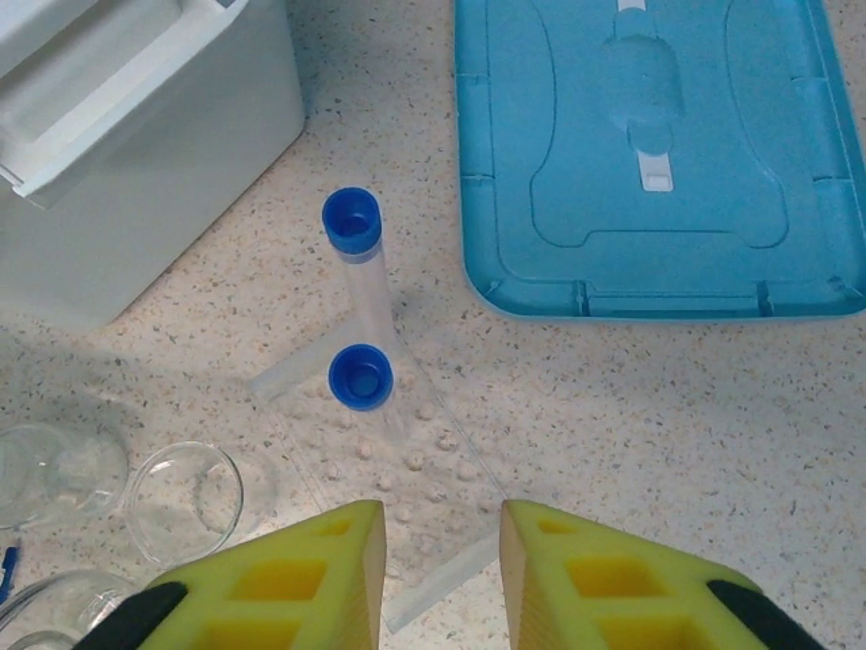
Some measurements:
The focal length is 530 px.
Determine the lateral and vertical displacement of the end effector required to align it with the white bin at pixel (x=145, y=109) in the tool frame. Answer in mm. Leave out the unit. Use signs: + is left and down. 94, -62
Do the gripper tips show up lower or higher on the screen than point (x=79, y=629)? higher
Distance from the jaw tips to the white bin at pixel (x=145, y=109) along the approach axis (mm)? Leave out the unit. 112
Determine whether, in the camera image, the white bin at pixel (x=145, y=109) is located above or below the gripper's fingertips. above
